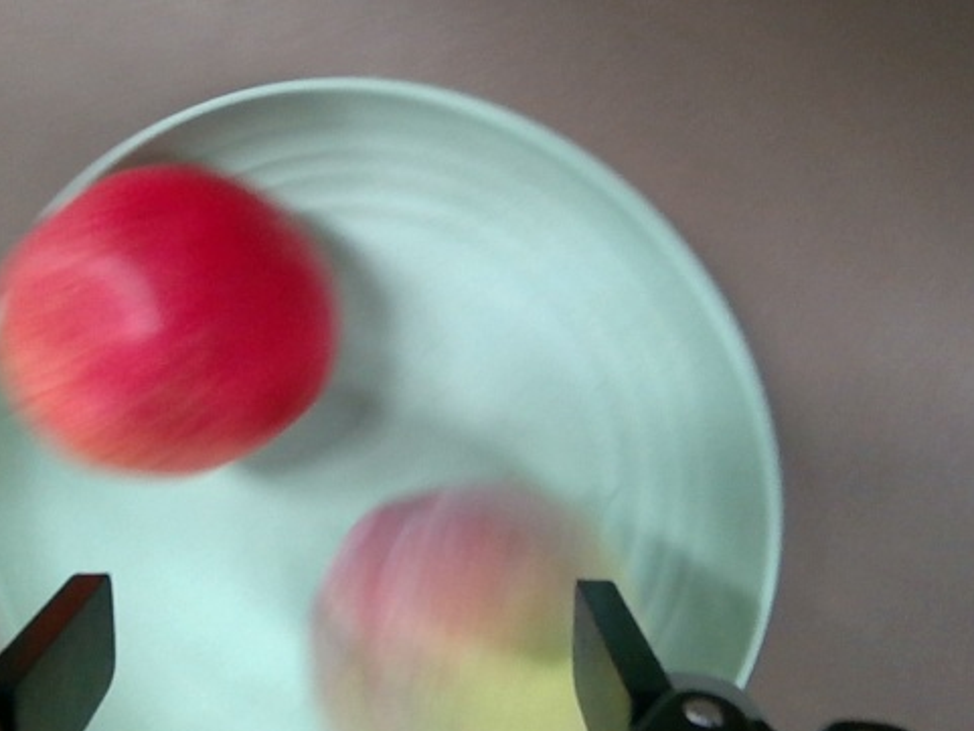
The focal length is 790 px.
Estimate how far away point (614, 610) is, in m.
0.132
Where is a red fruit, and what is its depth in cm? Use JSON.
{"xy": [165, 329], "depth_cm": 16.9}
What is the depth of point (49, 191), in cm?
24.8
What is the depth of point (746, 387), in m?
0.211
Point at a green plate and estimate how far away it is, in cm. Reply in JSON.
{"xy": [539, 337], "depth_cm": 22.2}
